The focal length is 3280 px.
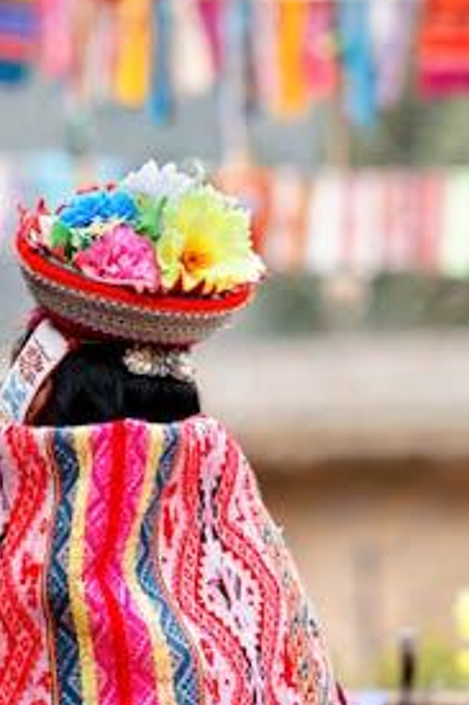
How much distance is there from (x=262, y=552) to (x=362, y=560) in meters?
12.9

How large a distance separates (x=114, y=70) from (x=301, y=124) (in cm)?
2774

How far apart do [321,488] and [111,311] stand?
43.2 feet

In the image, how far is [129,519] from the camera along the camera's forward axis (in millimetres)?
6554

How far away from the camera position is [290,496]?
1976 cm

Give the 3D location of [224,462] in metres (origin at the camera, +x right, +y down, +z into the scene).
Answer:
(-0.02, 0.22, 6.68)

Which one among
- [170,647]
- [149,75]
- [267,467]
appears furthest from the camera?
[267,467]

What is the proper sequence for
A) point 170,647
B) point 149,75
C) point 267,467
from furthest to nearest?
point 267,467 > point 149,75 > point 170,647

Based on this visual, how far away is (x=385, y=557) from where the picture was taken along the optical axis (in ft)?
64.2

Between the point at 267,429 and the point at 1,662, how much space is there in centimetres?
1317

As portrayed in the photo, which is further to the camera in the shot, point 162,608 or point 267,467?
point 267,467

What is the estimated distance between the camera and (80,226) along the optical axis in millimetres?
6687

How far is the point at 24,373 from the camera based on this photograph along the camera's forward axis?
6791mm

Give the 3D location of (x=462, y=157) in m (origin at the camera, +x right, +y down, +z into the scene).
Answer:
(2.16, -1.85, 31.11)

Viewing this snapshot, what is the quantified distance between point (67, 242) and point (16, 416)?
0.38 metres

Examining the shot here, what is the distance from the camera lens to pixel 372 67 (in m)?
16.4

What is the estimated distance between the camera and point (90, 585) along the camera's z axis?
21.2 ft

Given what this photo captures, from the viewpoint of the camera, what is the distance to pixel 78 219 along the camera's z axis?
264 inches

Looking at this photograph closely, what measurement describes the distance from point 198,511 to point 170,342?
37cm

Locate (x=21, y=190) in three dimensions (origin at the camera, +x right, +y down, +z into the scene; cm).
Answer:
(-108, -82, 1663)

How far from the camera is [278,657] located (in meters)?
6.62

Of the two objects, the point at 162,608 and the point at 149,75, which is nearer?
the point at 162,608

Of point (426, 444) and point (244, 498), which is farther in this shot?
point (426, 444)
